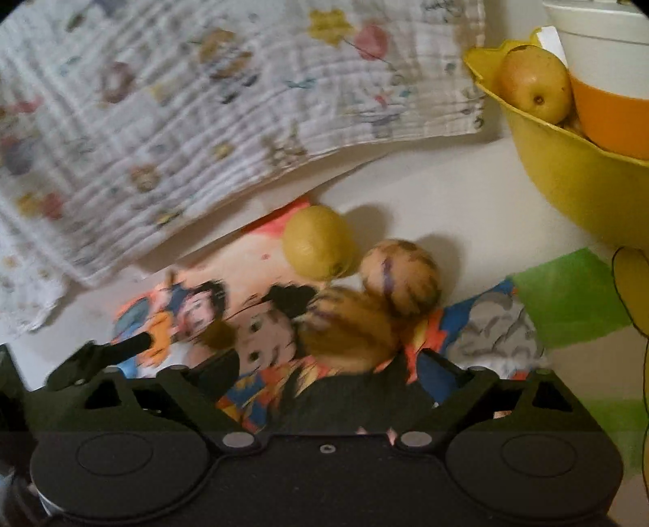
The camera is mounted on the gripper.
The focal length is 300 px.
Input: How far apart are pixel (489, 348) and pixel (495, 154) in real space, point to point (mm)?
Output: Roughly 179 millimeters.
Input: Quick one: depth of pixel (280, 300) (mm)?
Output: Roughly 258 millimeters.
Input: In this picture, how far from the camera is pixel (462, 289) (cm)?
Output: Roughly 18.3 centimeters.
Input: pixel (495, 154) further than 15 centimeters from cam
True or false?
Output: True.
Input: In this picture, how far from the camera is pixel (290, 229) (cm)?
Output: Roughly 22.5 centimeters.
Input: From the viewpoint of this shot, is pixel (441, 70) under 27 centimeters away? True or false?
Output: True.
